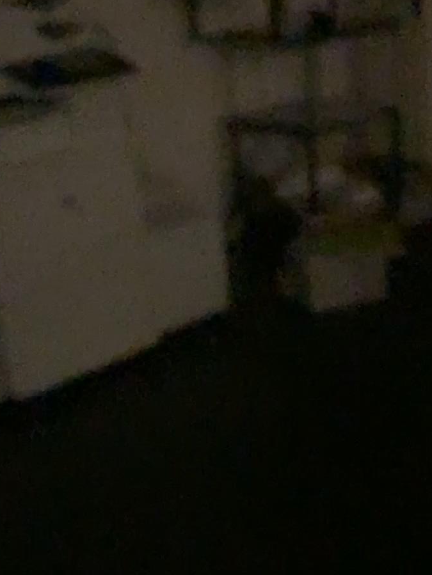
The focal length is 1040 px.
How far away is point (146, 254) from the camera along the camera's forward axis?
138 inches

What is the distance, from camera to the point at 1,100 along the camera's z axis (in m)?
3.11

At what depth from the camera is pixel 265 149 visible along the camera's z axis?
4802 mm

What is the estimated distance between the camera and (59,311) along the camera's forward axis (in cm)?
329

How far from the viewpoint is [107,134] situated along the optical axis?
3.27 meters

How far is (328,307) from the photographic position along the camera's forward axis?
379 centimetres

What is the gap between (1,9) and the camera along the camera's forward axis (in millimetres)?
3469

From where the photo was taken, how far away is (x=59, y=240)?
127 inches

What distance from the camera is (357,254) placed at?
3.77 m
